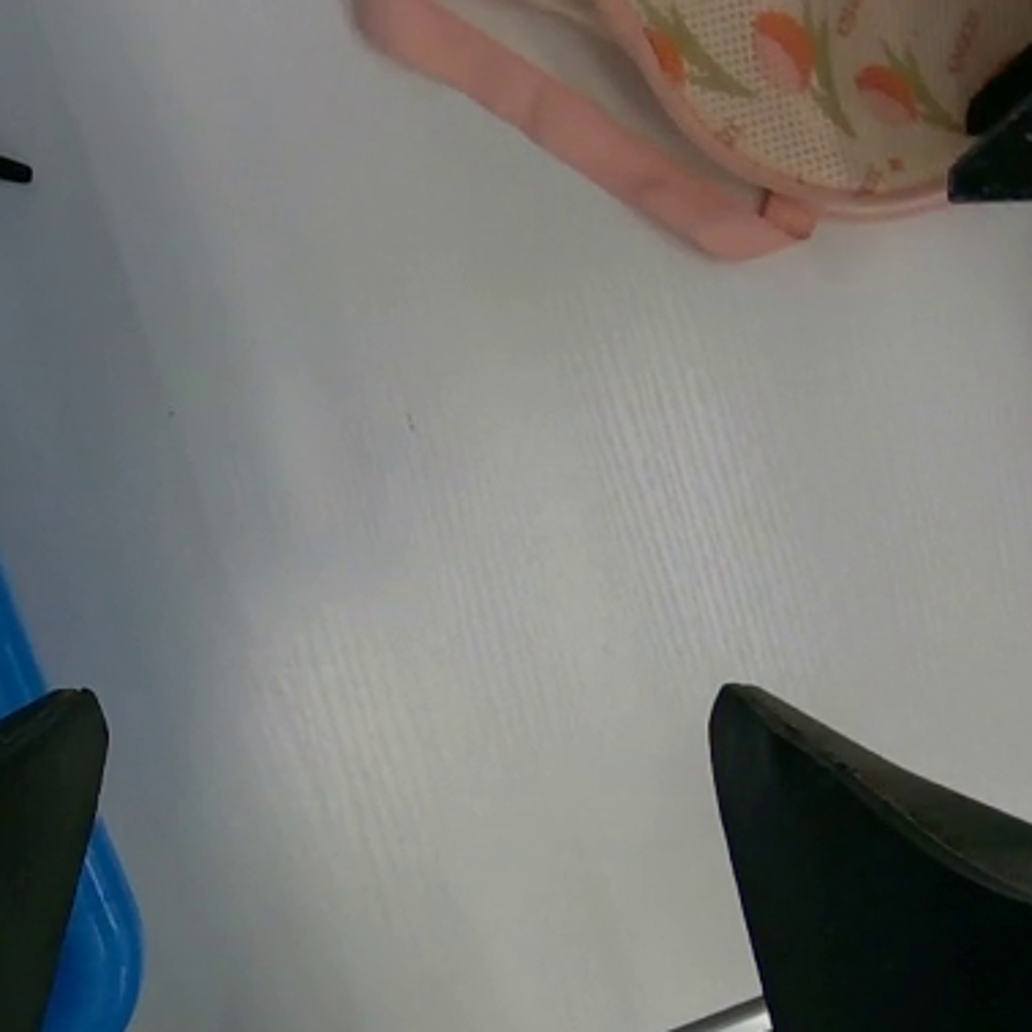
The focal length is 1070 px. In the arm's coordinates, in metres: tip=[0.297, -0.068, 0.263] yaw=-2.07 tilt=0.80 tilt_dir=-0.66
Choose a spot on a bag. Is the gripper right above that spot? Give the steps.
Bag: at (820, 58)
Going straight down, the gripper lands at: (300, 577)
Offset right in the picture ≈ 0.194 m
Offset up in the picture ≈ 0.191 m
Picture right, in the arm's axes = (cos(yaw), sin(yaw)) = (cos(-2.07), sin(-2.07)) = (-0.479, -0.878)
Picture up, in the arm's axes = (-sin(yaw), cos(yaw)) = (0.878, -0.479)
Move = offset right × picture right + offset up × picture up = 0.194 × (-0.479, -0.878) + 0.191 × (0.878, -0.479) = (0.075, -0.262) m
Target = tip + move = (0.297, -0.068) + (0.075, -0.262) = (0.372, -0.330) m
Distance to move = √(0.075² + (-0.262)²) = 0.273 m
Lined up (within 0.02 m)? 0.273 ≥ 0.02, so no
